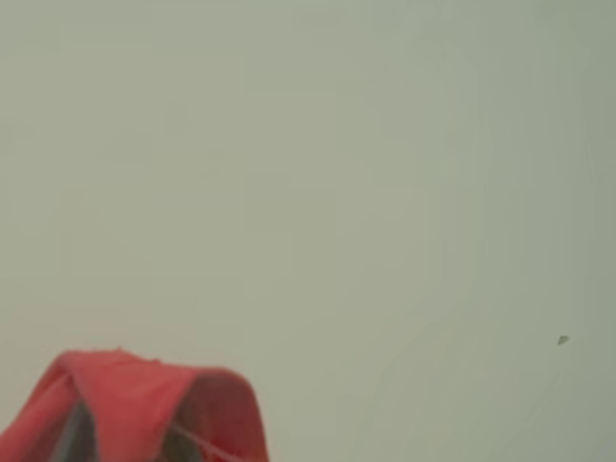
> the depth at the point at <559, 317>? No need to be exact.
18 inches
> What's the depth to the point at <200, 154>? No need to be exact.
18 inches
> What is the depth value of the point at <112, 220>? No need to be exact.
18 inches
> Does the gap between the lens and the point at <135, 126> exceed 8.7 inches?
yes
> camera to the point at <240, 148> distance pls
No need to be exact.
18 inches
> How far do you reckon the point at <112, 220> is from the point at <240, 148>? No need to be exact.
4 inches
